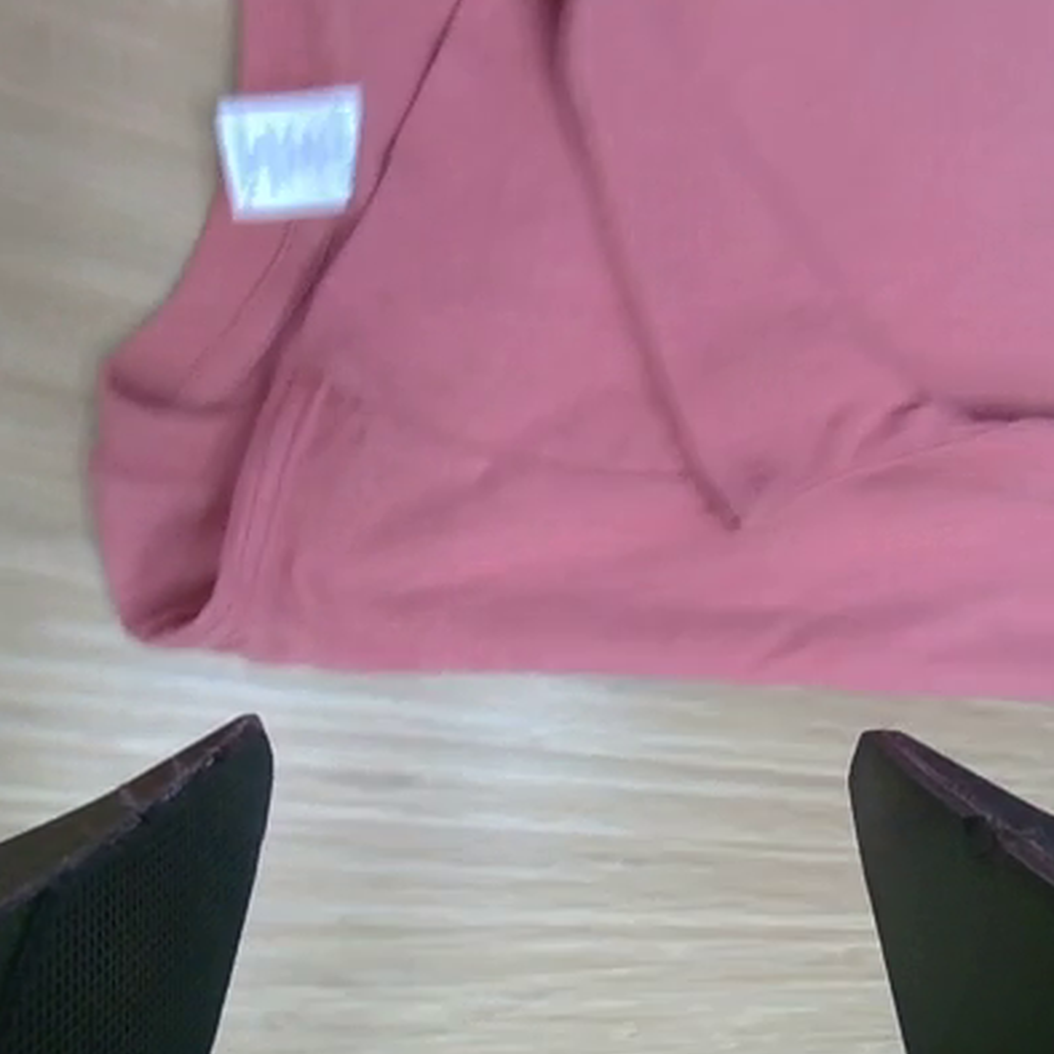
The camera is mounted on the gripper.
Prompt: how wide would u say the white label @ 290,148 is
Tell me briefly.
Response: Something like 0.033 meters.

Prompt: Distance between the pink cloth @ 854,325 and the white label @ 290,148 please
Tell me briefly.
Response: Straight line: 0.186 meters.

Prompt: which one is more distant the white label @ 290,148 or the pink cloth @ 854,325
Answer in a sentence.
Response: The pink cloth sits farther back.

